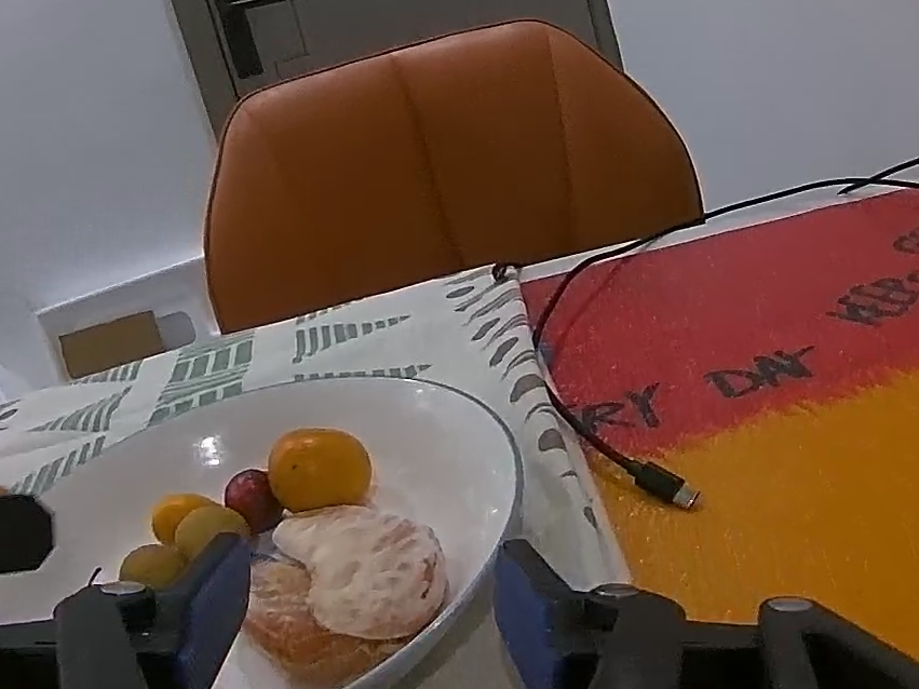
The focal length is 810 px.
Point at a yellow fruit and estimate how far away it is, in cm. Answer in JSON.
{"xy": [318, 468], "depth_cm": 28.8}
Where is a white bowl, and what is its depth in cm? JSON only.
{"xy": [443, 454], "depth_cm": 28.6}
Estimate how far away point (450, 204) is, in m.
0.792
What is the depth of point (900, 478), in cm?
23.5
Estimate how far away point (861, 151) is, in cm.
83.0
